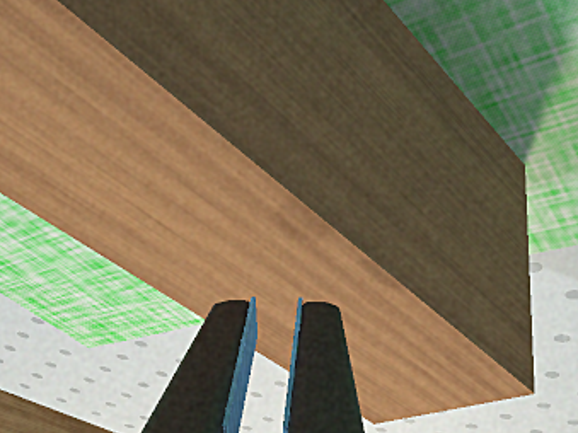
> Which is more close to camera, pixel [554, 34] or the block @ [236, 116]?
The block @ [236, 116]
> Give me the depth of pixel [265, 391].
321mm
> i need the depth for pixel [60, 346]
321mm
> How far is pixel [265, 391] located from the block @ [236, 116]?
243mm
